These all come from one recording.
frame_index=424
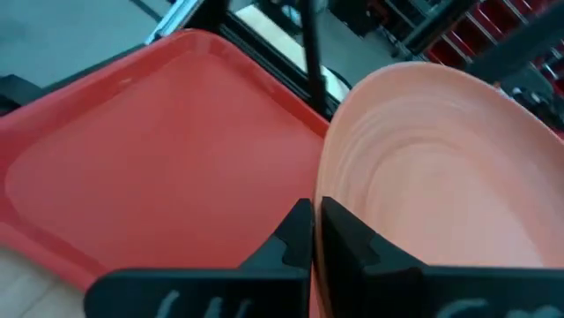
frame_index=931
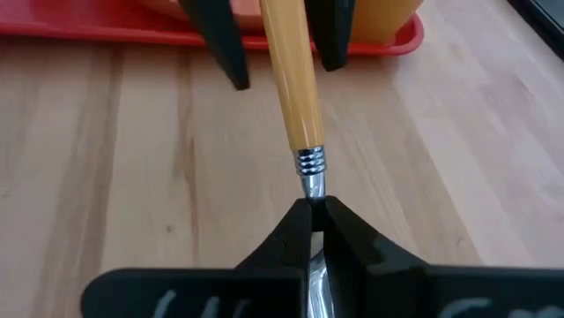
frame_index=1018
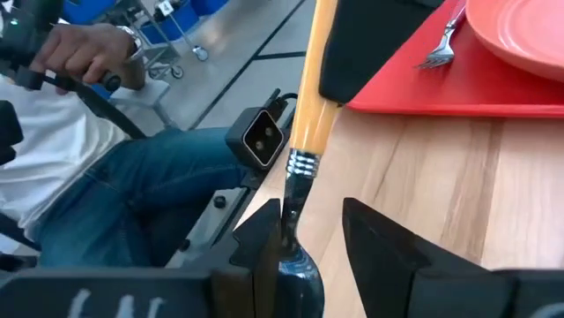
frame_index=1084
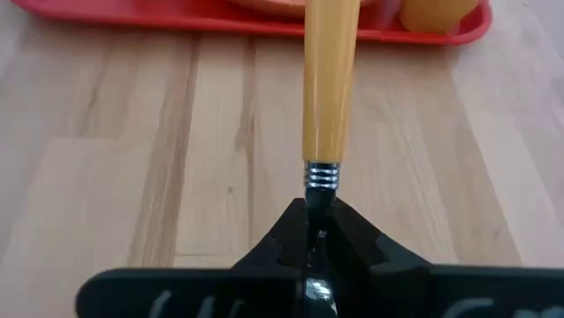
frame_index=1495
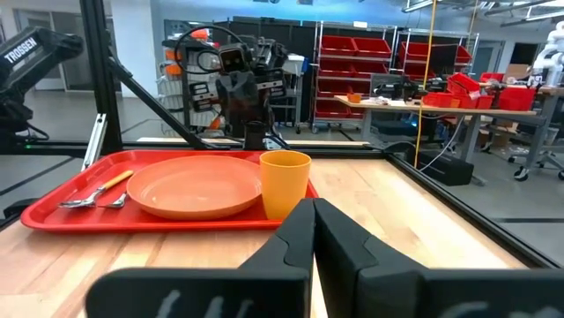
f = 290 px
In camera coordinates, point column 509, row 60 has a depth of four hundred sixty-six centimetres.
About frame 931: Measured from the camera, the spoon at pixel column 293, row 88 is nine centimetres away.
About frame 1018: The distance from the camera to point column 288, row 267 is eleven centimetres.
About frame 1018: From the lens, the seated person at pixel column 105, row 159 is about seventy-five centimetres away.
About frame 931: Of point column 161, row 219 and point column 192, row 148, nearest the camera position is point column 161, row 219.
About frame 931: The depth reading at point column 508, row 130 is twenty-seven centimetres.
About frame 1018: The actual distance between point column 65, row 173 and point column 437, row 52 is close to seventy-eight centimetres.
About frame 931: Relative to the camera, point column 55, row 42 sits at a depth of twenty centimetres.
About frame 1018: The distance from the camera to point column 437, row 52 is twenty-eight centimetres.
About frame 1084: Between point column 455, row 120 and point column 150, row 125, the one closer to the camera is point column 150, row 125.
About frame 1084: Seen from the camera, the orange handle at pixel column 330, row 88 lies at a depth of nine centimetres.
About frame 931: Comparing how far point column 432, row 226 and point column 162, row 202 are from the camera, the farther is point column 432, row 226.
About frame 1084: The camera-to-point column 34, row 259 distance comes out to sixteen centimetres.
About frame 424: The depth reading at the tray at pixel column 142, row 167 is twenty-six centimetres.
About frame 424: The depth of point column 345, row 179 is fourteen centimetres.
